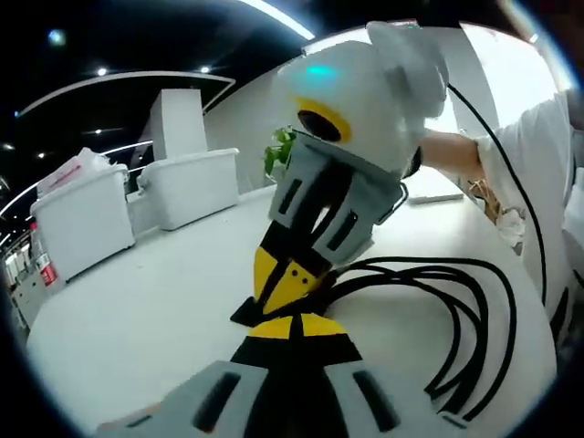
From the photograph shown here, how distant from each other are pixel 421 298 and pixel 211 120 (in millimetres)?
4548

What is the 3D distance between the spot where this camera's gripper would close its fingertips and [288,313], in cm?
1.5

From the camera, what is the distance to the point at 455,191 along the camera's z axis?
0.330 m

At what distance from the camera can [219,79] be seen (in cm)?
236.3

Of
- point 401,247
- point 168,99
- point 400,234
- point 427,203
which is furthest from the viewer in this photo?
point 168,99

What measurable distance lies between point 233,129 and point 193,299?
3.724 metres

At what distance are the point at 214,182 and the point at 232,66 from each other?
2.885 metres

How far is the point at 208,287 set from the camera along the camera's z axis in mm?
191

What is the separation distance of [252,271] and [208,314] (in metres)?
0.078

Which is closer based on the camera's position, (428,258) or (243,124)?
(428,258)

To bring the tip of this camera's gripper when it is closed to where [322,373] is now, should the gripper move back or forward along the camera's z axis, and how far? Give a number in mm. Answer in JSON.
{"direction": "back", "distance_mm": 73}

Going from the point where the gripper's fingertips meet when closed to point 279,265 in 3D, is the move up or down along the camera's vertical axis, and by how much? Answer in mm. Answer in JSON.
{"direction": "up", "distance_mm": 20}

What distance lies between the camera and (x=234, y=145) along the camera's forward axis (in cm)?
329.3

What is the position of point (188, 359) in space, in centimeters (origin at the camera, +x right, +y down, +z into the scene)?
(-7.9, 9.9, 9.4)

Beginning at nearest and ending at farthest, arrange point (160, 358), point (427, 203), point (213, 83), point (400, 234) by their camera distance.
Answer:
point (160, 358) → point (400, 234) → point (427, 203) → point (213, 83)

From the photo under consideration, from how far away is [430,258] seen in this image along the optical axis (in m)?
0.155

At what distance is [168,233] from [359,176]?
2.109 ft

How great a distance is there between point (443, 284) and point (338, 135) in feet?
0.466

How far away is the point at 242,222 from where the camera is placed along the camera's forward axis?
0.459m

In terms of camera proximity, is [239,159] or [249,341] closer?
[249,341]

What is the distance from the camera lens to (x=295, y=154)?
132mm

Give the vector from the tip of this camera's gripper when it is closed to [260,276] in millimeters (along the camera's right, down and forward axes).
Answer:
(-25, -10, 12)

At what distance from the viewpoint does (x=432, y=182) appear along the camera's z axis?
1.575ft

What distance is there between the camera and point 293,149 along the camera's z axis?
13.2cm

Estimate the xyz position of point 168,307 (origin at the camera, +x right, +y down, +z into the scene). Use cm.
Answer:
(-14.0, 9.2, 15.7)

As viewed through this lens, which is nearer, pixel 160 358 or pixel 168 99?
pixel 160 358

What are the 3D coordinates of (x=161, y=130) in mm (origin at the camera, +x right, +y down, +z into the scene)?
(-1963, -1307, 1997)
